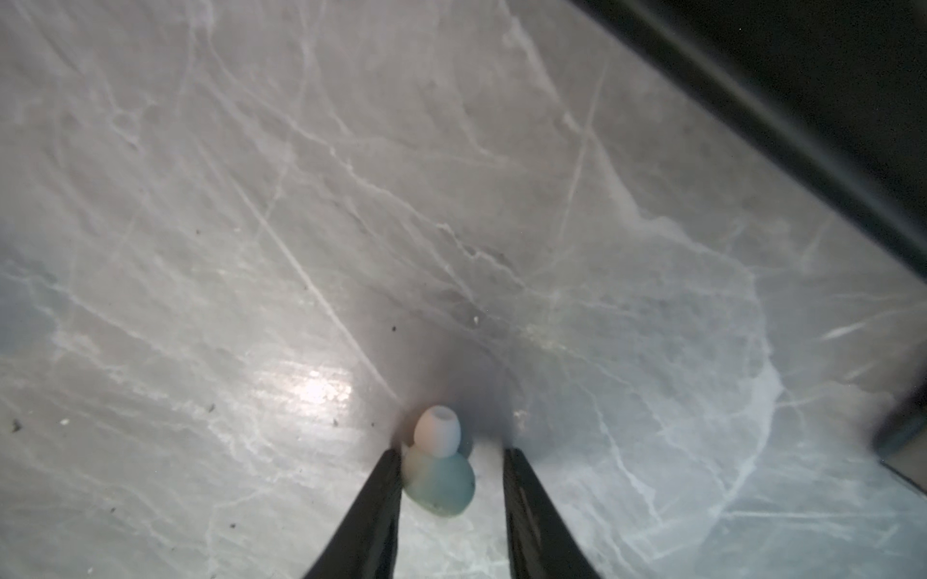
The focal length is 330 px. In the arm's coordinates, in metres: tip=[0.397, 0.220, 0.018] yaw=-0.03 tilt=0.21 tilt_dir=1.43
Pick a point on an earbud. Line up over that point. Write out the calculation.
Earbud: at (441, 476)
Where the gripper would land: (449, 465)
Gap right in the picture ≈ -0.002 m
Gap up in the picture ≈ 0.003 m
Picture right, in the arm's axes = (cos(yaw), sin(yaw)) = (cos(-0.03), sin(-0.03)) = (1.000, -0.030)
Picture up, in the arm's axes = (-sin(yaw), cos(yaw)) = (0.030, 1.000)
Move = gap right × picture right + gap up × picture up = -0.002 × (1.000, -0.030) + 0.003 × (0.030, 1.000) = (-0.002, 0.003) m
Goal = tip + move = (0.397, 0.220) + (-0.002, 0.003) = (0.395, 0.223) m
Length of the move = √((-0.002)² + 0.003²) = 0.004 m
Lined up before the move (within 0.02 m)? 0.004 < 0.02, so yes
